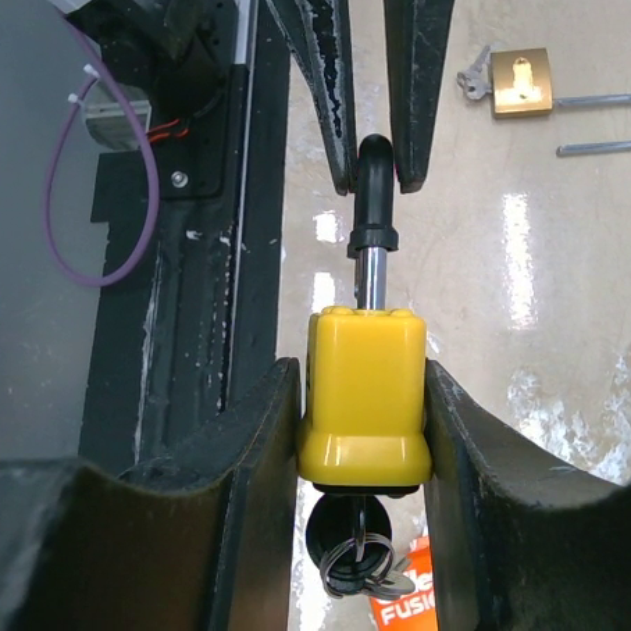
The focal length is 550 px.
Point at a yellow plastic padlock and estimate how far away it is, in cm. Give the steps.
Pixel: (362, 439)
Edges: (364, 310), (364, 485)
Size in the image = 485 - 310 = 175 px
Actual size ≈ 3.4 cm
Depth = focal length · actual size / size in the image = 550 · 3.4 / 175 = 10.7 cm
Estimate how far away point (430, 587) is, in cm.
34.4
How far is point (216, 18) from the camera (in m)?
0.491
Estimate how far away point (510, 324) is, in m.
0.401
